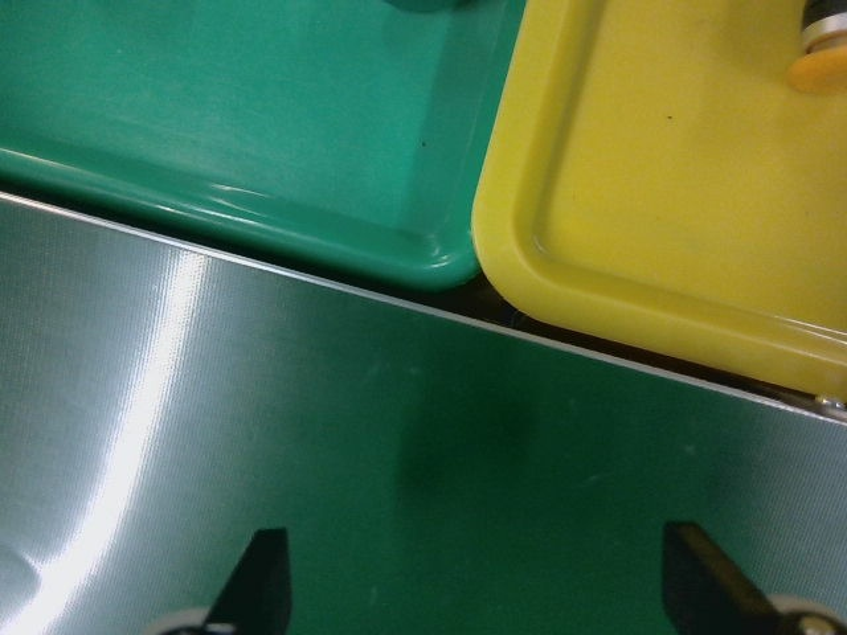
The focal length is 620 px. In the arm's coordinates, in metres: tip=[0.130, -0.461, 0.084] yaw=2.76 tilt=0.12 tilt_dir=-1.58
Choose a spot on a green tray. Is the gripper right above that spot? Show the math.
Green tray: at (310, 131)
Going straight down, the gripper lands at: (469, 515)
Error right in the image ~ -0.058 m
Error up in the image ~ 0.132 m
Image right, in the arm's axes = (cos(yaw), sin(yaw)) = (cos(2.76), sin(2.76)) = (-0.928, 0.372)
Image up, in the arm's axes = (-sin(yaw), cos(yaw)) = (-0.372, -0.928)
Move = error right * image right + error up * image up = -0.058 * (-0.928, 0.372) + 0.132 * (-0.372, -0.928) = (0.005, -0.144) m
Target = tip + move = (0.130, -0.461) + (0.005, -0.144) = (0.135, -0.605) m
Distance to move = sqrt(0.005**2 + (-0.144)**2) = 0.144 m
Lined up (within 0.02 m)? 0.144 >= 0.02, so no
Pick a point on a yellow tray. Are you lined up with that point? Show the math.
Yellow tray: at (659, 211)
Going straight down, the gripper lands at: (469, 515)
Error right in the image ~ 0.076 m
Error up in the image ~ 0.096 m
Image right, in the arm's axes = (cos(yaw), sin(yaw)) = (cos(2.76), sin(2.76)) = (-0.928, 0.372)
Image up, in the arm's axes = (-sin(yaw), cos(yaw)) = (-0.372, -0.928)
Move = error right * image right + error up * image up = 0.076 * (-0.928, 0.372) + 0.096 * (-0.372, -0.928) = (-0.106, -0.061) m
Target = tip + move = (0.130, -0.461) + (-0.106, -0.061) = (0.024, -0.522) m
Distance to move = sqrt((-0.106)**2 + (-0.061)**2) = 0.122 m
Lined up (within 0.02 m)? 0.122 >= 0.02, so no
